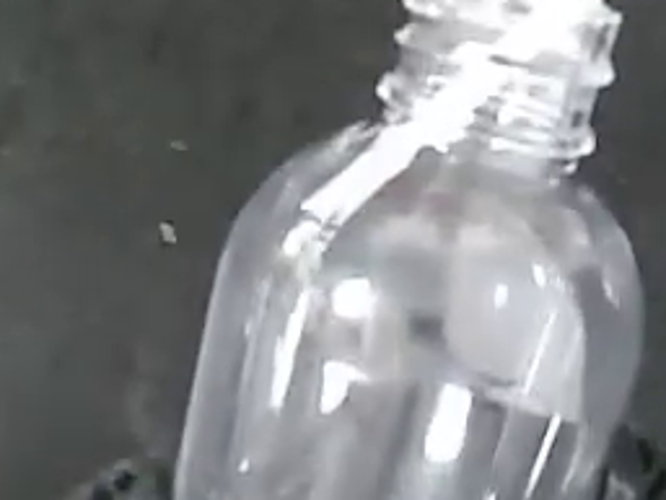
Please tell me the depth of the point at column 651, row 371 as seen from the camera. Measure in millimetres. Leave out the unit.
177

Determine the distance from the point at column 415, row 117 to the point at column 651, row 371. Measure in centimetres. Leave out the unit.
7

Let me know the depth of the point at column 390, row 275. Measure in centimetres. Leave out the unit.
13

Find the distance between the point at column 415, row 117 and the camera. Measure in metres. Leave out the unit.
0.13

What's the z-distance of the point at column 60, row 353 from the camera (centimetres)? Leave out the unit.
21

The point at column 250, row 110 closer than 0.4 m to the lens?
yes

